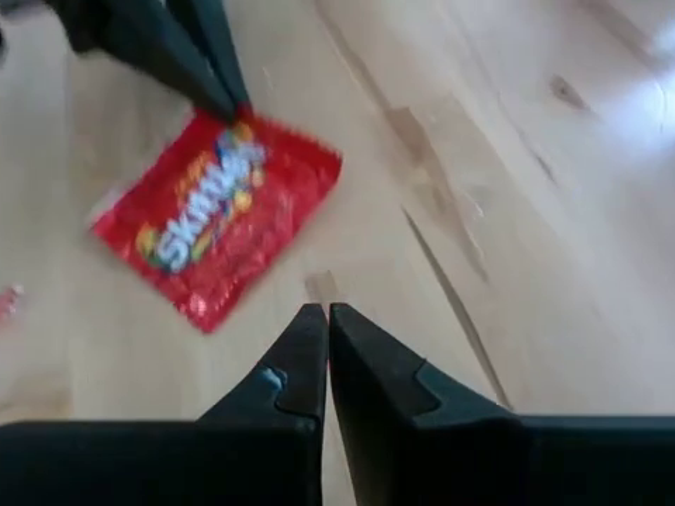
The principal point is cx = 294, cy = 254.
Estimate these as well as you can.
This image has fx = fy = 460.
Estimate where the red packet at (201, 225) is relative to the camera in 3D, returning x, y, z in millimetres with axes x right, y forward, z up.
(-32, 168, 9)
